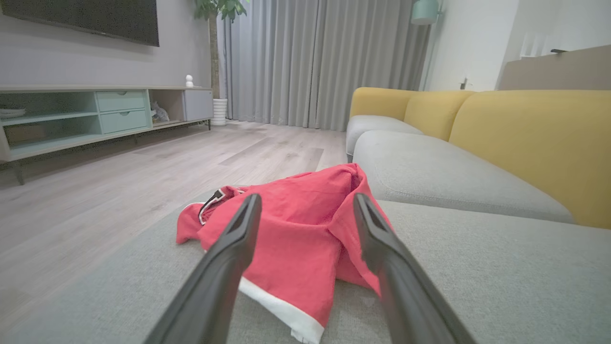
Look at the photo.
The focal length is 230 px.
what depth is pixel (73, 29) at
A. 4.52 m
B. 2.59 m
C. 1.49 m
C. 1.49 m
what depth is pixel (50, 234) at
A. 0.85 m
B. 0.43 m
A. 0.85 m
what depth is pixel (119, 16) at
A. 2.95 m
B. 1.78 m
B. 1.78 m
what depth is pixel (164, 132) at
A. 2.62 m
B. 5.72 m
A. 2.62 m
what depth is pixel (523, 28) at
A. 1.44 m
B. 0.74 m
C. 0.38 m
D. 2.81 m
A. 1.44 m
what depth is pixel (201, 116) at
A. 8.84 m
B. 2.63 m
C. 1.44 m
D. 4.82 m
B. 2.63 m
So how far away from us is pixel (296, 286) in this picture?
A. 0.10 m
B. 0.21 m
B. 0.21 m
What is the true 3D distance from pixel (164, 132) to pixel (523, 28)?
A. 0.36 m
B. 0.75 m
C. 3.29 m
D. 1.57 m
C. 3.29 m
